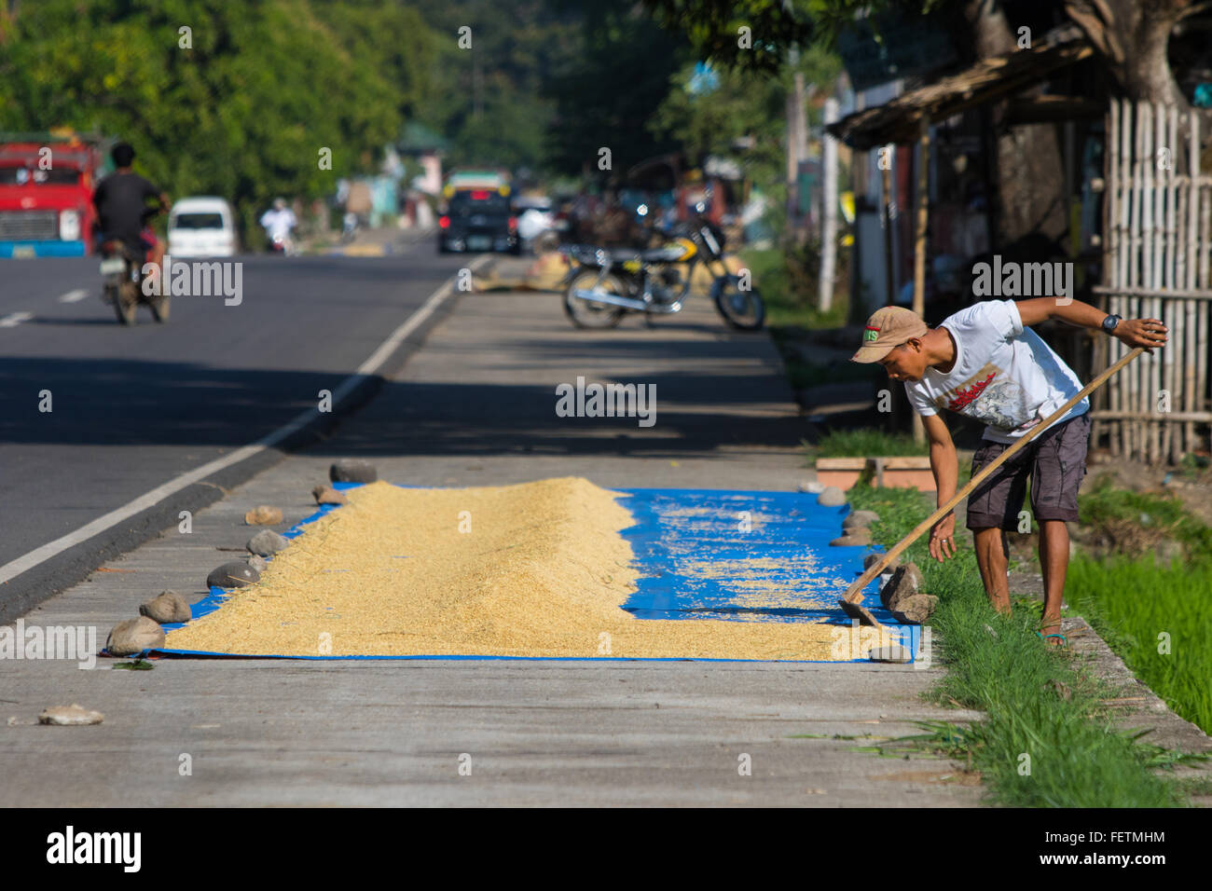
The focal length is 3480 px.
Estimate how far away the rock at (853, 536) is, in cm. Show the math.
Edge pixels: (830, 541), (872, 540)
Physical span ≈ 21.1 cm
Span in the image = sqrt((872 - 830)^2 + (541 - 540)^2) = 42 px
Distance = focal length * physical span / span in the image = 3480 * 21.1 / 42 = 1748.3 cm
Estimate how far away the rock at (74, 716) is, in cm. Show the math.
Edge pixels: (38, 717), (103, 716)
Physical span ≈ 20.4 cm
Span in the image = sqrt((103 - 38)^2 + (717 - 716)^2) = 65 px
Distance = focal length * physical span / span in the image = 3480 * 20.4 / 65 = 1092.2 cm
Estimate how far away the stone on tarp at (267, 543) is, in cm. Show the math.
Edge pixels: (246, 543), (289, 543)
Physical span ≈ 20.5 cm
Span in the image = 289 - 246 = 43 px
Distance = focal length * physical span / span in the image = 3480 * 20.5 / 43 = 1659.1 cm
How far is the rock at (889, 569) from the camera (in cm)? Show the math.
Edge pixels: (863, 561), (899, 564)
Physical span ≈ 16.2 cm
Span in the image = sqrt((899 - 863)^2 + (564 - 561)^2) = 36 px
Distance = focal length * physical span / span in the image = 3480 * 16.2 / 36 = 1566.0 cm
